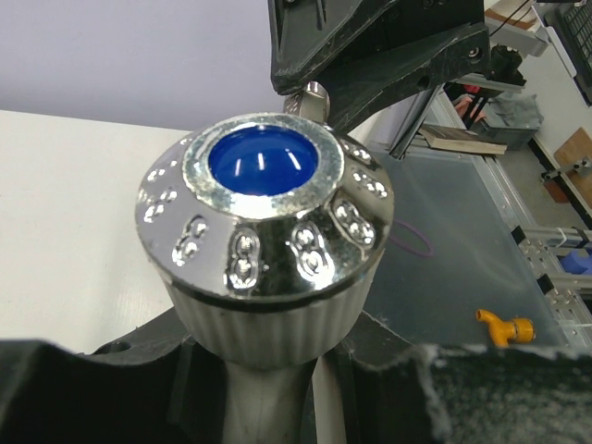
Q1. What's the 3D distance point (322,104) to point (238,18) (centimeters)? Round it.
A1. 64 cm.

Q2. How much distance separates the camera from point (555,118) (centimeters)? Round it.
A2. 254 cm.

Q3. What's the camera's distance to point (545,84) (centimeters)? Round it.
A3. 262 cm.

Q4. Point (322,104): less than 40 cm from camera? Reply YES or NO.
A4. YES.

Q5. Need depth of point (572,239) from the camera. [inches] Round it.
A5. 34 in.

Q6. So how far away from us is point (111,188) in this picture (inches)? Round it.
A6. 27 in.

